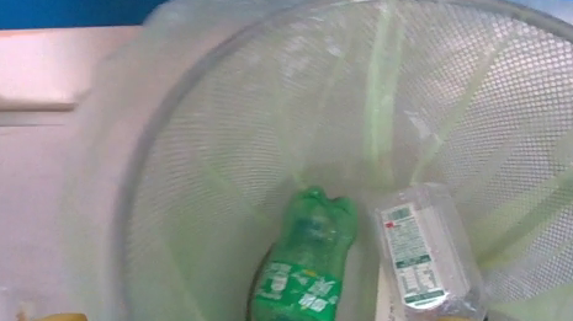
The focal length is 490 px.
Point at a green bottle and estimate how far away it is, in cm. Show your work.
Position in the image: (298, 285)
Endpoints: (259, 279), (336, 306)
Apparent size = sqrt((336 - 259)**2 + (306 - 279)**2) = 82 px
True size ~ 6.0 cm
Depth = focal length * true size / apparent size = 490 * 6.0 / 82 = 35.9 cm
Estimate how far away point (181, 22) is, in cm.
22.9
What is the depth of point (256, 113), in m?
0.295
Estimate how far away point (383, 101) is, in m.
0.326
